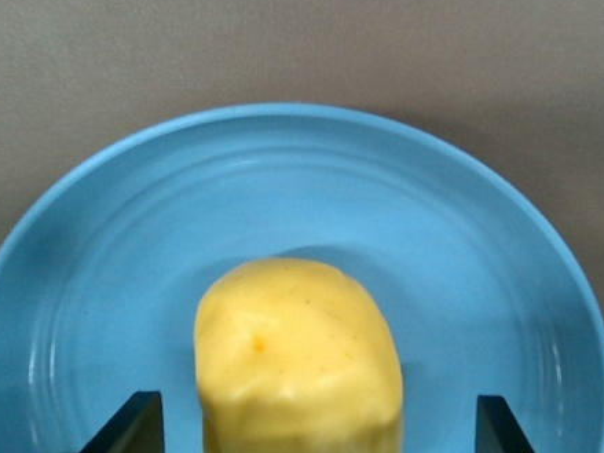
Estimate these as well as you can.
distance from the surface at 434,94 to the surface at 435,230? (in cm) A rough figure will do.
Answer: 4 cm
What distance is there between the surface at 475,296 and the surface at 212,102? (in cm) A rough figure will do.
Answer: 10 cm
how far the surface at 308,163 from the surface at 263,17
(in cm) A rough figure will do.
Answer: 4 cm
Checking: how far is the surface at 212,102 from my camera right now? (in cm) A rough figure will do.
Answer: 16 cm
